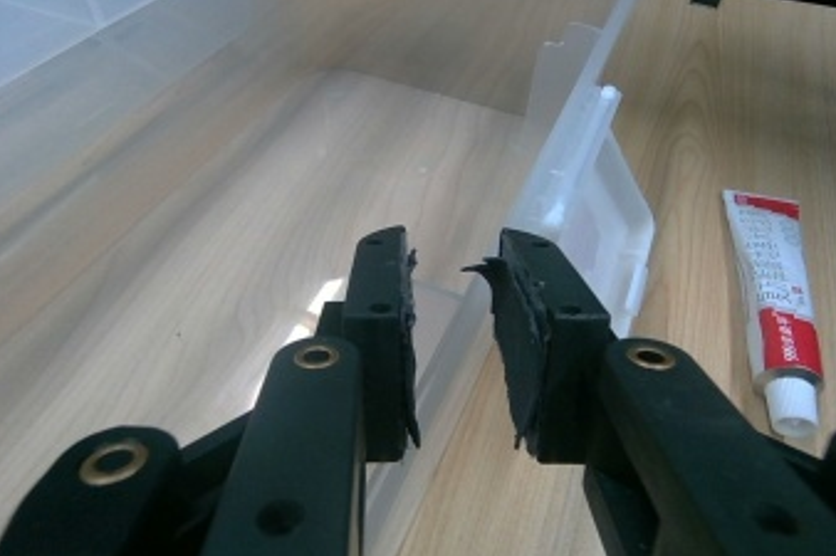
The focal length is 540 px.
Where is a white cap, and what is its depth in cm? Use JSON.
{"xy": [787, 391], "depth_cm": 18.8}
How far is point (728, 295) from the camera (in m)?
0.236
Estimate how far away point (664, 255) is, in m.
0.250
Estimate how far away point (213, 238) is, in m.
0.250
